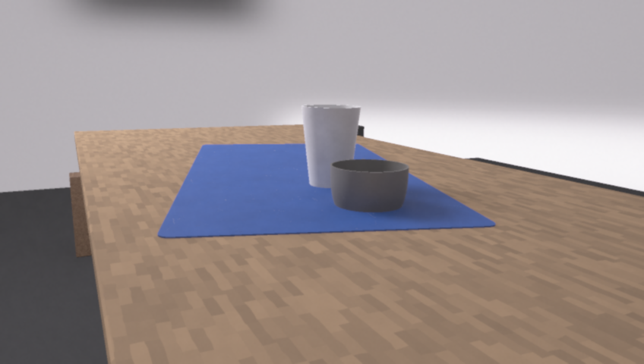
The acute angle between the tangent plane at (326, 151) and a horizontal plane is 84 deg.
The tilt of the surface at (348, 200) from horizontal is 79 deg.
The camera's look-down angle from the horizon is 12 deg.
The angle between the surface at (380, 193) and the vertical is 6 deg.
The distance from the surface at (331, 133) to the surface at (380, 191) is 14.6 cm.
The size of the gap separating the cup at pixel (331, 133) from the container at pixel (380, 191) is 4.3 cm.
